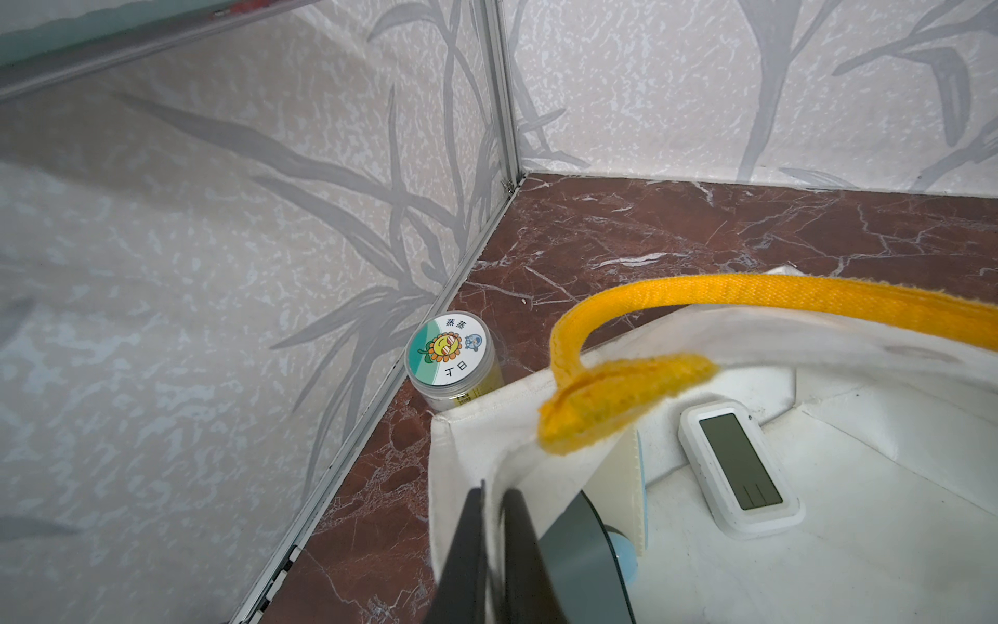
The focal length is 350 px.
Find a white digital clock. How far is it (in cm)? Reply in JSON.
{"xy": [737, 470], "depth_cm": 26.5}
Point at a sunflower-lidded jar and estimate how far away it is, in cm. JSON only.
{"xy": [447, 351], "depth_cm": 31.7}
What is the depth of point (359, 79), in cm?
36.4
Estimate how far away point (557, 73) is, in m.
0.553
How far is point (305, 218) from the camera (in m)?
0.339
